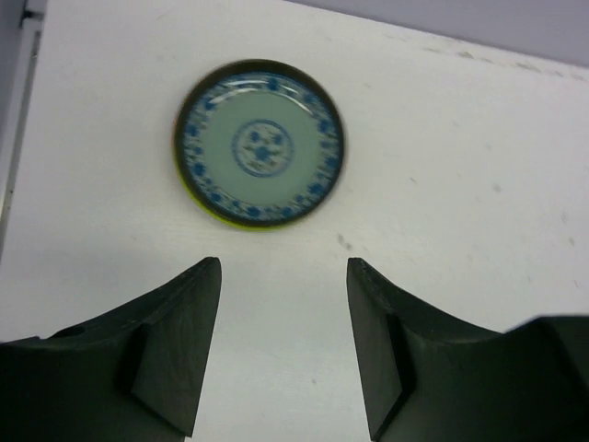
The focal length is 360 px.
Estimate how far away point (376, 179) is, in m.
0.365
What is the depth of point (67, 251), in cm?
31.6
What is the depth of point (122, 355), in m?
0.067
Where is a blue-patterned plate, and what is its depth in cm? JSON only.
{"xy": [259, 135], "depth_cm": 32.9}
